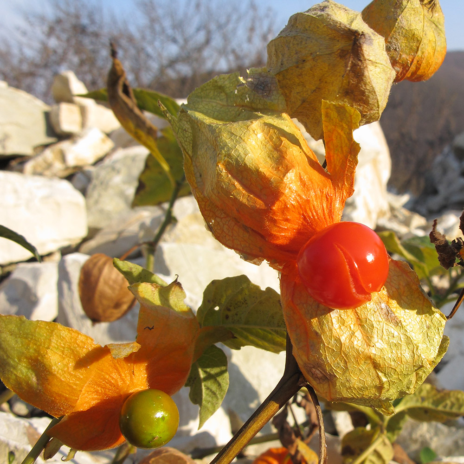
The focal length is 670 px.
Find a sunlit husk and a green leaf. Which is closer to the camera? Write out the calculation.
Sunlit husk: pixel (261, 172), depth ≈ 11.7 cm
Green leaf: pixel (142, 100), depth ≈ 19.3 cm
Comparison: 11.7 < 19.3
Closer to the camera: sunlit husk
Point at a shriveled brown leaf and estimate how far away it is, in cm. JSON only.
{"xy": [132, 112], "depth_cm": 17.3}
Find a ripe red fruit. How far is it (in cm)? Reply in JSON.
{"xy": [344, 265], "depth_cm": 11.2}
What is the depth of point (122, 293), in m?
0.201
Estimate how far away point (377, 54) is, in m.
0.124
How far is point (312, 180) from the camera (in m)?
0.118
